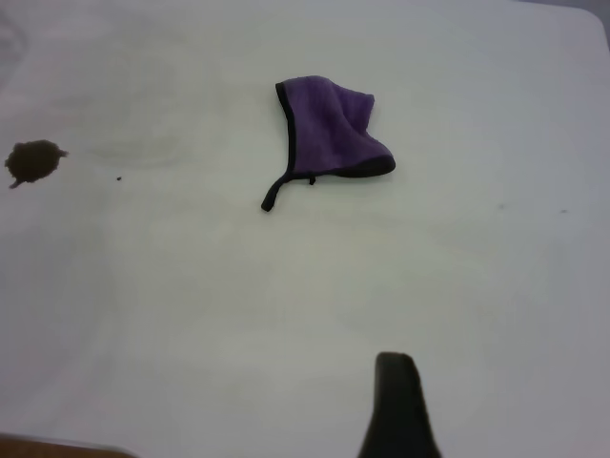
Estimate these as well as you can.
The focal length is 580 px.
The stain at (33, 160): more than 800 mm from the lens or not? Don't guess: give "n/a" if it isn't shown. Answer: no
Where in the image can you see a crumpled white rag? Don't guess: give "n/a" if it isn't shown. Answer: n/a
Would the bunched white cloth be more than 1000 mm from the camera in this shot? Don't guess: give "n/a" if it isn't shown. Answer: n/a
